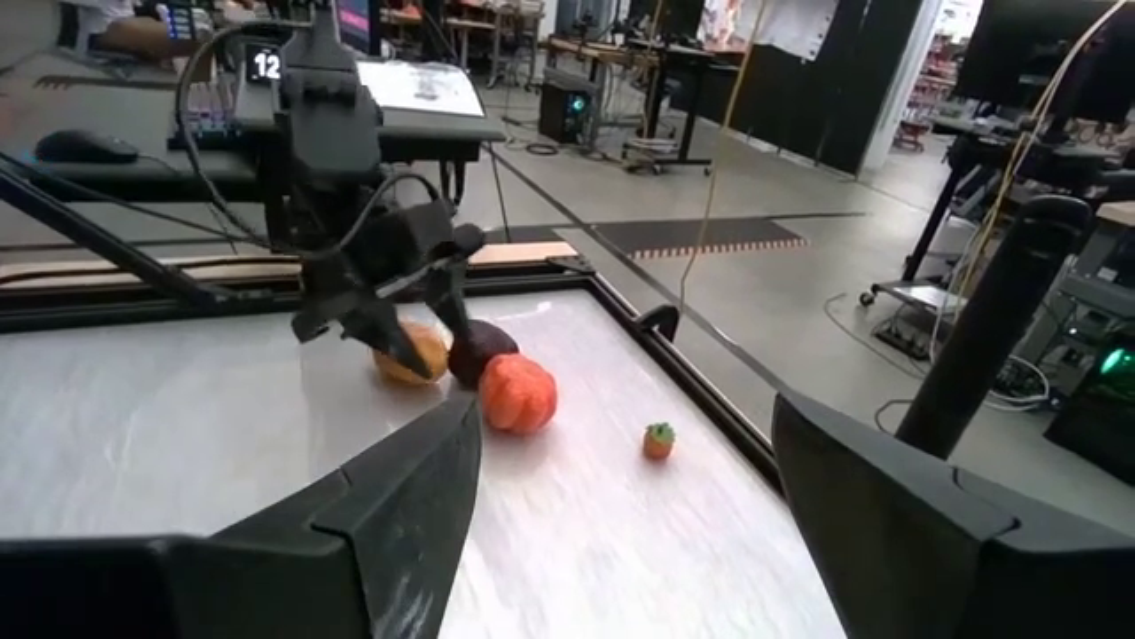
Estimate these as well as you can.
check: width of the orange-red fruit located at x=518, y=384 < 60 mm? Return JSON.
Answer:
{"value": false}
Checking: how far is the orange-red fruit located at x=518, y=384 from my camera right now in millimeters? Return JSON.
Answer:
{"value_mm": 557}
